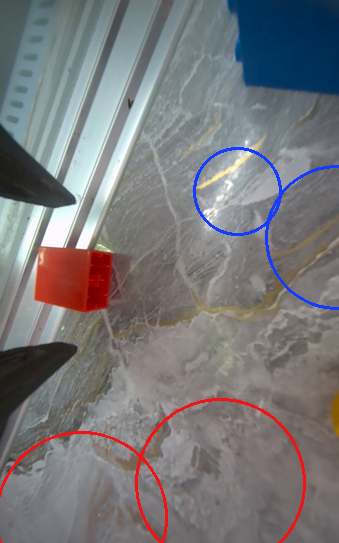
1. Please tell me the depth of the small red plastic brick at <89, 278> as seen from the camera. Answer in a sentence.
The small red plastic brick at <89, 278> lies at roughly 10.0 cm from the camera.
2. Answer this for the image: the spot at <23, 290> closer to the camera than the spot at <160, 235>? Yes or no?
No.
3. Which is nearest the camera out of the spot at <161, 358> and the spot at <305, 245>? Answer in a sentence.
Of the spot at <161, 358> and the spot at <305, 245>, the lower depth value goes to the spot at <305, 245>.
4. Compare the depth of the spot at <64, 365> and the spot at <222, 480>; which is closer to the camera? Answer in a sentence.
When the spot at <64, 365> and the spot at <222, 480> are compared by distance to the camera, the closer is the spot at <222, 480>.
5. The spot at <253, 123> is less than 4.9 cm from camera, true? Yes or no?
No.
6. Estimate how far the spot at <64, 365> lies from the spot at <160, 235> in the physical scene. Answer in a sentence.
The spot at <160, 235> and the spot at <64, 365> are 10.2 cm apart.
